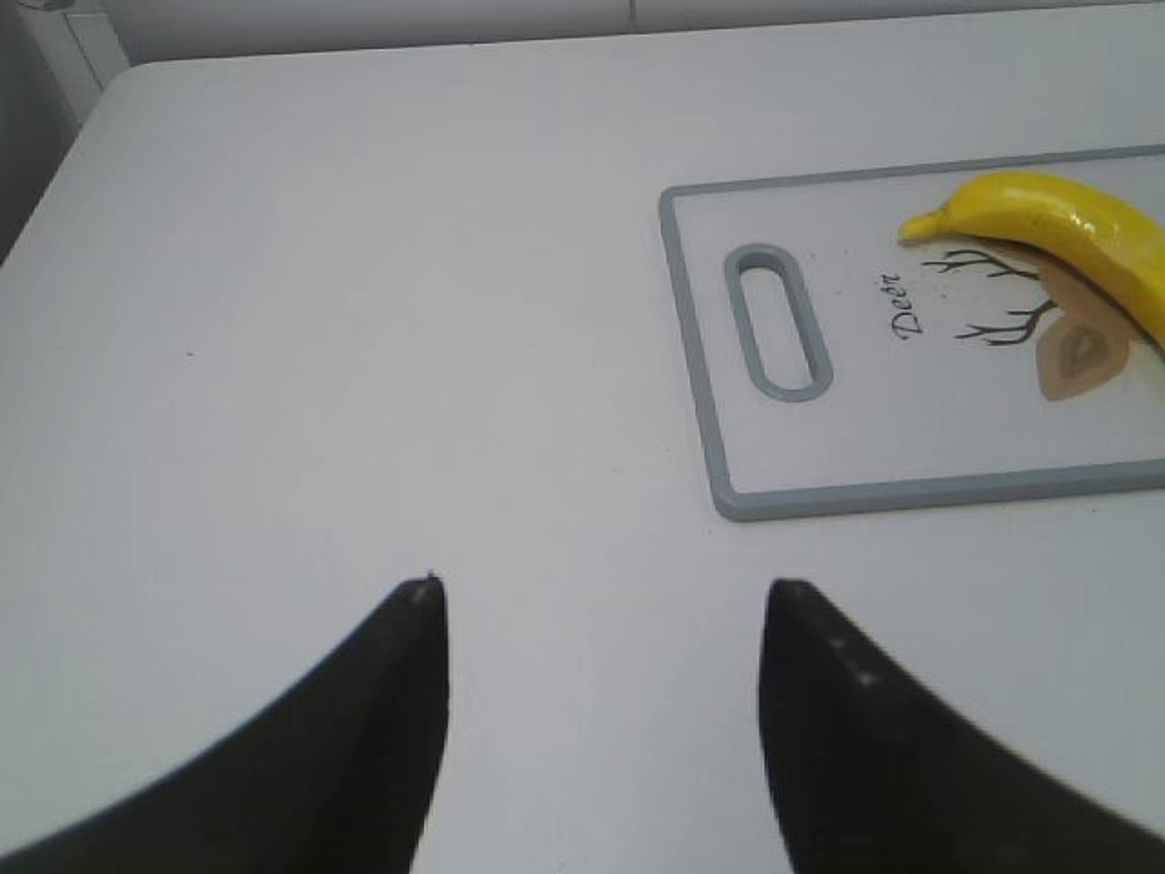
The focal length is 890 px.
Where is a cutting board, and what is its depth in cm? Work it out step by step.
Location: (871, 374)
Edge pixels: (687, 356), (1126, 319)
Size in the image = √((1126 − 687)² + (356 − 319)²) = 441 px
True size ≈ 21.3 cm
Distance = focal length × true size ÷ size in the image = 890 × 21.3 ÷ 441 = 43.0 cm
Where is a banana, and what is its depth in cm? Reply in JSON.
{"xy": [1053, 213], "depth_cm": 45.0}
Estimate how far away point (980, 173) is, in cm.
51.6
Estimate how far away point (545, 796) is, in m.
0.318
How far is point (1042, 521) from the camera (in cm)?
37.9
